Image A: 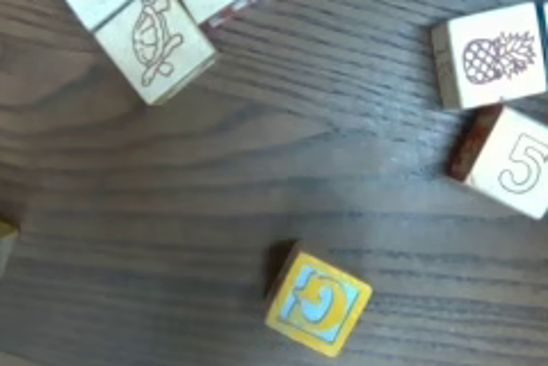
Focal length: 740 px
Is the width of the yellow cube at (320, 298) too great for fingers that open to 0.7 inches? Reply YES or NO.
YES.
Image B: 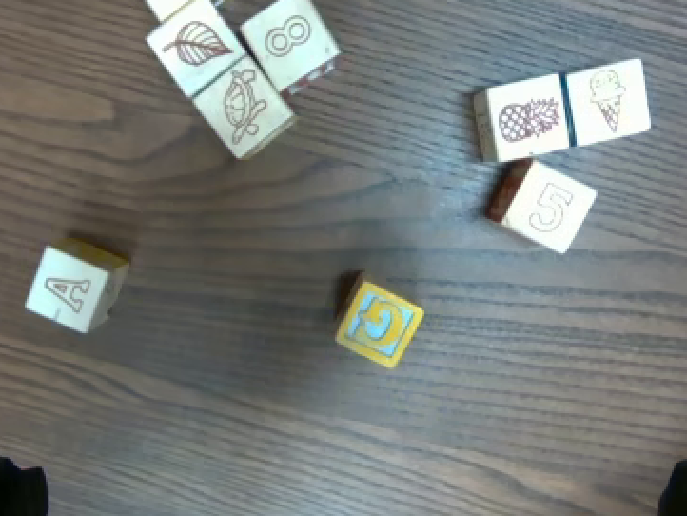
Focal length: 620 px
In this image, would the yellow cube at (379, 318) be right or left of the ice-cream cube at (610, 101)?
Left.
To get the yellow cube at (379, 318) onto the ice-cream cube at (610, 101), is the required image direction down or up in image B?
Up.
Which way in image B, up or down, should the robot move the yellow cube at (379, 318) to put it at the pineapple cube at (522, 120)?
Up.
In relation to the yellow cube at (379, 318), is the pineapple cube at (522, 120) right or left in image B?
Right.
